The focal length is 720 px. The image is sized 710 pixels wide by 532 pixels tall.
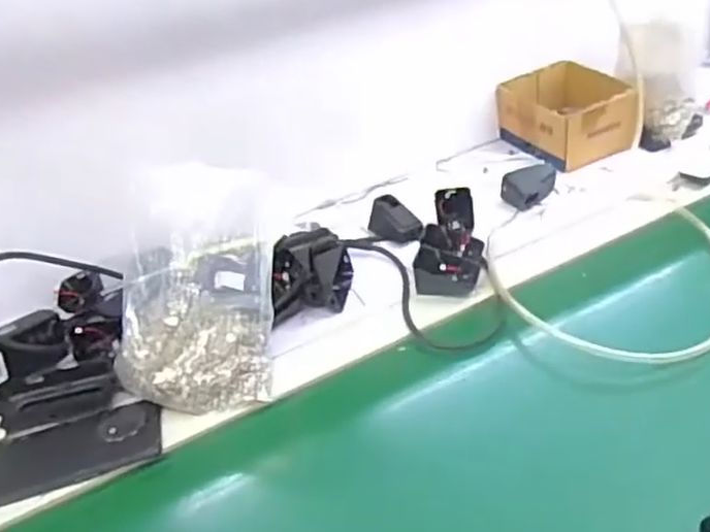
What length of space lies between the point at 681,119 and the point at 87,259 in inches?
29.54

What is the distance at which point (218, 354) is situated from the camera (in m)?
0.680

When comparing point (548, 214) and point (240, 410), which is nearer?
point (240, 410)

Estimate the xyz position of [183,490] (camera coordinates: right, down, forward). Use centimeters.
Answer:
(-15.6, 20.5, 66.6)

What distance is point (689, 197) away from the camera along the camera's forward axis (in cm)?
83.7

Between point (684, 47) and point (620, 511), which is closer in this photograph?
point (620, 511)

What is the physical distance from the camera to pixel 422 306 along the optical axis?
74.9 cm

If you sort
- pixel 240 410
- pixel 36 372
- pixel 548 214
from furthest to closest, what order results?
pixel 548 214 > pixel 36 372 > pixel 240 410

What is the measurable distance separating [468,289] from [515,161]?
0.292m

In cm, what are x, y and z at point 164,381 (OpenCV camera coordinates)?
(-16.9, 10.3, 65.1)

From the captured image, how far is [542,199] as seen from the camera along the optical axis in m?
0.879

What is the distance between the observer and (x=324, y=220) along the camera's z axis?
89.4 cm

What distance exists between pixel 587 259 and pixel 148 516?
1.666 feet

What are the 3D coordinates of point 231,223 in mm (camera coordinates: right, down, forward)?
(-129, -45, 764)

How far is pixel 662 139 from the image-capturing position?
3.028ft

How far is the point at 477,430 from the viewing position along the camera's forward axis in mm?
710

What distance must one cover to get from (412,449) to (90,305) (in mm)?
371

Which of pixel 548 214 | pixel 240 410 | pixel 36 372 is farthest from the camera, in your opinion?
pixel 548 214

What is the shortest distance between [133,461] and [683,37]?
783mm

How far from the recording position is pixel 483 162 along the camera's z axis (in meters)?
0.974

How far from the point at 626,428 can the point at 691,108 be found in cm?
46.9

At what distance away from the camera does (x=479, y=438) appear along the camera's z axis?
0.708 metres
